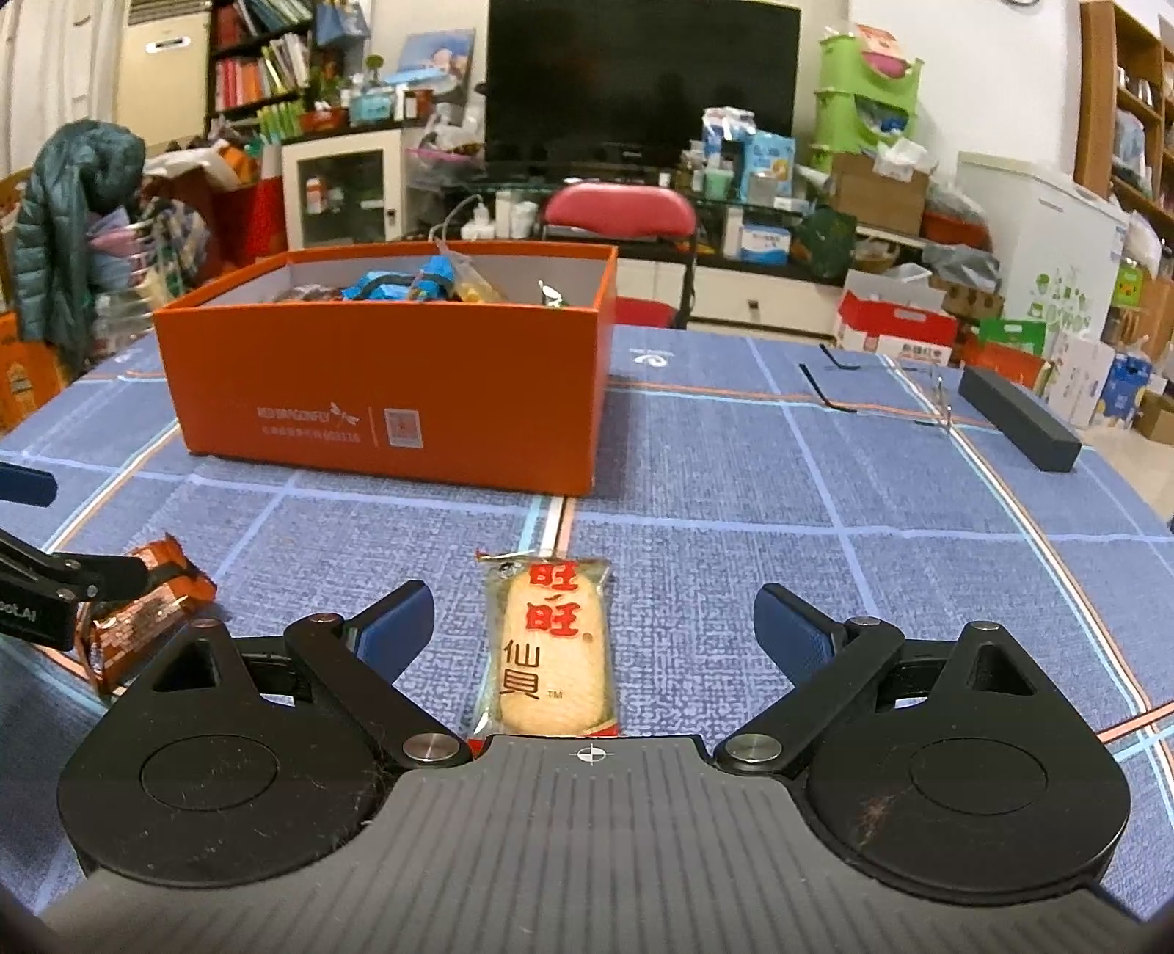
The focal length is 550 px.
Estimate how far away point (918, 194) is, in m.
1.320
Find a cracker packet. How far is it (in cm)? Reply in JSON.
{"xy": [548, 674], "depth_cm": 16.6}
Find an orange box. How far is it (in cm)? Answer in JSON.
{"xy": [450, 392], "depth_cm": 25.8}
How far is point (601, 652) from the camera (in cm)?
17.9
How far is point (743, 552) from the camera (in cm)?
25.6
